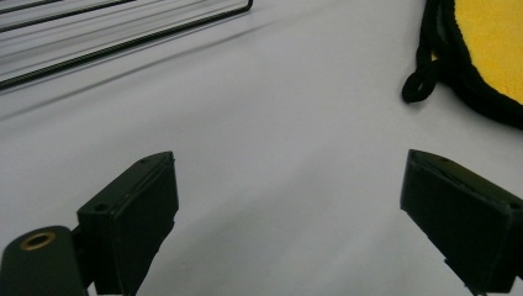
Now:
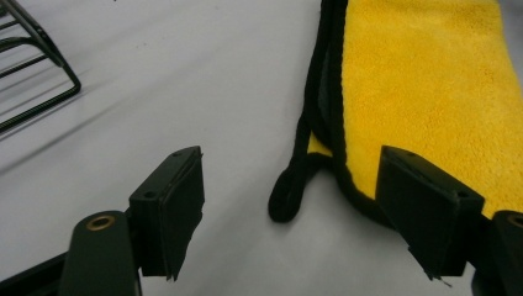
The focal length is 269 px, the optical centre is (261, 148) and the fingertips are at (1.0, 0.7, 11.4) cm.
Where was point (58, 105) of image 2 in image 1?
[232, 16]
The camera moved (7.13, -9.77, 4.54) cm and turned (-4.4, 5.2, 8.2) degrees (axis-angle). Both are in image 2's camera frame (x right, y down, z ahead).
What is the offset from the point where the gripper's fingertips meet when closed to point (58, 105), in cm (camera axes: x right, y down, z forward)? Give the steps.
Same point in image 1: (232, 16)
Lens distortion: small
With the camera's turn undone = (232, 16) rotated by (4.4, -5.2, -8.2) degrees = (184, -6)
Disparity in x = 184 - 58 = 126 px
Pixels from centre = 184 - 261 = -77 px
Depth = (focal length × move right - pixels from centre × move ahead) / disparity = (269 × 7.13 - (-77) × 4.54) / 126 = (1917.97 - (-349.58)) / 126 = 2267.55 / 126 = 18.0 cm
Right of the camera ≈ -13.8 cm
Down from the camera ≈ -2.9 cm
Offset = (right, down, depth) - fingertips = (-13.8, -2.9, 18.0) - (1.0, 0.7, 11.4) = (-14.8, -3.6, 6.6) cm
Is that point where the fingertips would close? no
